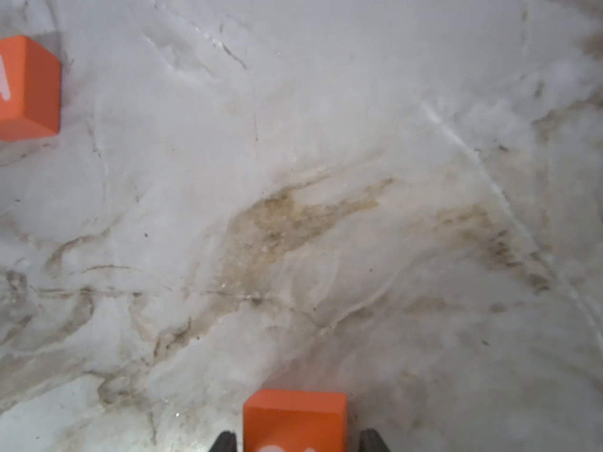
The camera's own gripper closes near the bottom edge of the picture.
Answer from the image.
Prompt: With 11 cm more along my pointing direction, would I still be short of the block at column 12, row 88?
Response: no

Prompt: Relative to my gripper, is the block at column 12, row 88 on the left or the right?
Response: left

Prompt: In the robot's wrist image, does the tool tip move up or down to aim at the block at column 12, row 88?
Response: up

